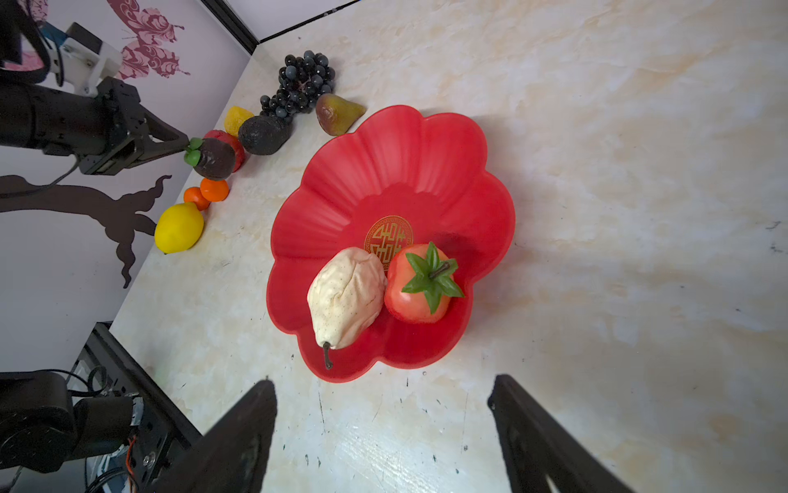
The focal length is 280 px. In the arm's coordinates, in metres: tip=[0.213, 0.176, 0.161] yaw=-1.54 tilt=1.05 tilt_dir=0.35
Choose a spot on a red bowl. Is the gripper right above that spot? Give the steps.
Red bowl: at (383, 141)
Where the gripper would land: (480, 398)
Gap right in the picture ≈ -0.060 m
Gap up in the picture ≈ 0.239 m
Picture right, in the arm's axes = (cos(yaw), sin(yaw)) = (cos(-1.54), sin(-1.54)) = (0.031, -1.000)
Picture up, in the arm's axes = (-sin(yaw), cos(yaw)) = (1.000, 0.031)
Move = gap right × picture right + gap up × picture up = -0.060 × (0.031, -1.000) + 0.239 × (1.000, 0.031) = (0.237, 0.067) m
New position = tip + move = (0.213, 0.176) + (0.237, 0.067) = (0.450, 0.243) m
Distance to move = √(0.237² + 0.067²) = 0.246 m
Lined up (within 0.02 m)? 0.246 ≥ 0.02, so no
